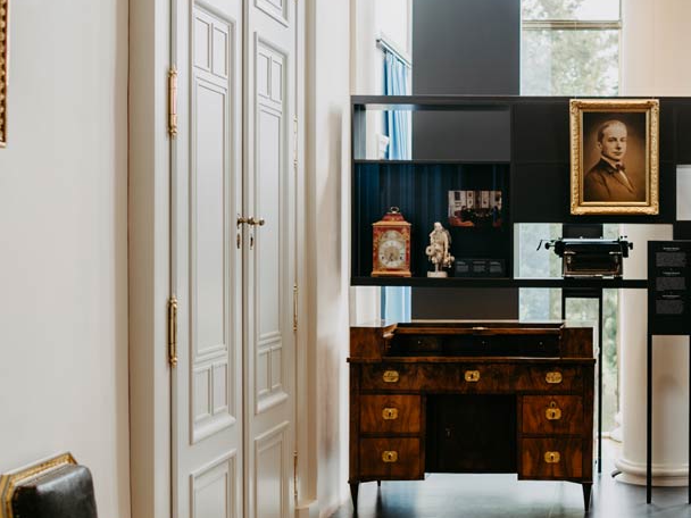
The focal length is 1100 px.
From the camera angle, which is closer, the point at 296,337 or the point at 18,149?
the point at 18,149

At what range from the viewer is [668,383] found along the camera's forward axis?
21.3 ft

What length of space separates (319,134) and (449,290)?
7.46ft

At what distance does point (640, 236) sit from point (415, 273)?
1.47 meters

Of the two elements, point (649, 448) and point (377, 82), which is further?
point (377, 82)

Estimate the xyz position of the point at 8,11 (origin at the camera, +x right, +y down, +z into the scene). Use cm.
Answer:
(-79, -59, 272)

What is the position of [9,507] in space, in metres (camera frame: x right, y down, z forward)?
(-0.80, 0.60, 2.72)

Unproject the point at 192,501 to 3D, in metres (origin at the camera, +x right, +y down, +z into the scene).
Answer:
(-0.53, 0.86, 3.93)

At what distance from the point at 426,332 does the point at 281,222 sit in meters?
1.26

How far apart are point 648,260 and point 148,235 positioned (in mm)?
3151

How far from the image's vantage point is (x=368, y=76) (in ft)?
22.5

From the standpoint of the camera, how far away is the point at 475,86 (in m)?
7.78

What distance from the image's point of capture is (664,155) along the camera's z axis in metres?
6.12

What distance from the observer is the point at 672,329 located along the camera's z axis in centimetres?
568

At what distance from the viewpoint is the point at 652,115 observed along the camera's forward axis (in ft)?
19.9

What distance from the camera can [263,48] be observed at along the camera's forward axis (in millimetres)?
4864

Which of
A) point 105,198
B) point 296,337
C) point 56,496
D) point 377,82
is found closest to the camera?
point 56,496

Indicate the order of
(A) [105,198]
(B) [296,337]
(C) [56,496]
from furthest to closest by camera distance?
(B) [296,337], (A) [105,198], (C) [56,496]

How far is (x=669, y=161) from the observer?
6.12m

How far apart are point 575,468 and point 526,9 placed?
4400 millimetres

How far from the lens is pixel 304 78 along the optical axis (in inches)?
218

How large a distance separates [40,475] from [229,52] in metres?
2.07

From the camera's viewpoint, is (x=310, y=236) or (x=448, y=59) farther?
(x=448, y=59)
